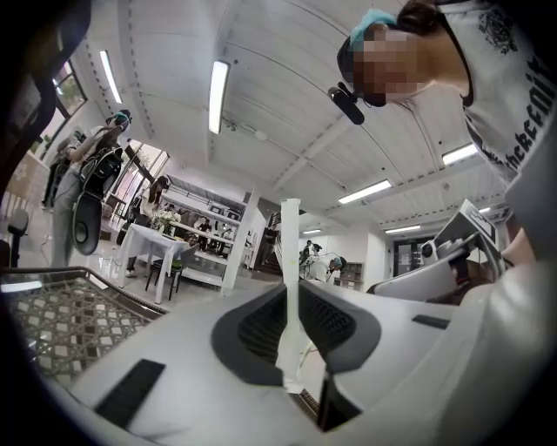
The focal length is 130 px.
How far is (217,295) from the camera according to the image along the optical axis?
1.678 m

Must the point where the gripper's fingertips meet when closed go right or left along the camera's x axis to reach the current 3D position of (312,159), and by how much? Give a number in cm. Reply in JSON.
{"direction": "right", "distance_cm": 48.2}

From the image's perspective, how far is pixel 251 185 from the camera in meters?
3.041

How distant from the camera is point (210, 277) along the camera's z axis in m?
2.042

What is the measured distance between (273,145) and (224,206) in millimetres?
1567

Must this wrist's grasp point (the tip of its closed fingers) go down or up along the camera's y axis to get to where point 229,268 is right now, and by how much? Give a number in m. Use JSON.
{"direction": "down", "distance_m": 0.853}

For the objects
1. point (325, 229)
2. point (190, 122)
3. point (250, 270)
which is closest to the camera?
point (190, 122)

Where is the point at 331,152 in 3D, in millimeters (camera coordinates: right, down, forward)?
(748, -1108, 1985)

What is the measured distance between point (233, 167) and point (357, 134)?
8.652 ft

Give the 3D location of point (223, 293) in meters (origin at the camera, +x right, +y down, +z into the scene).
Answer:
(-1.013, 1.219, 1.828)

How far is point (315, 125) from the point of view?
5.280 ft

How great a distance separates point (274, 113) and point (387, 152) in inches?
71.08

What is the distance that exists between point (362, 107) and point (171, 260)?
2.612m

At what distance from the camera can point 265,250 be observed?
15.107 ft

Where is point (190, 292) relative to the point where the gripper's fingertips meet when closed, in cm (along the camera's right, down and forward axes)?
(-132.6, 96.1, 131.8)

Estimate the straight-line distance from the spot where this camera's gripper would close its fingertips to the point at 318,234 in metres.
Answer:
4.944

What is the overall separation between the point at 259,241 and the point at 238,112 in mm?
3467

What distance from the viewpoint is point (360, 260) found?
3.365 m

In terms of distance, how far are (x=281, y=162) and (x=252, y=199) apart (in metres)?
1.016

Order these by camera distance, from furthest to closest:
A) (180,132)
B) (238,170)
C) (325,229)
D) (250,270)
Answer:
(325,229) → (250,270) → (238,170) → (180,132)

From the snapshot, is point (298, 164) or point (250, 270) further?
point (250, 270)

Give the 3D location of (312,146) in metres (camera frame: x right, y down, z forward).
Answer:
(0.416, -1.157, 1.941)

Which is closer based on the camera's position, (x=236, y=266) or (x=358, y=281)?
(x=236, y=266)

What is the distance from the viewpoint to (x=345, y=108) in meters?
0.243

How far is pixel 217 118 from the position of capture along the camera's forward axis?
1373mm

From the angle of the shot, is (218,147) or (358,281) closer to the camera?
(218,147)

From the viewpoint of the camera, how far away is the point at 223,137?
207.0cm
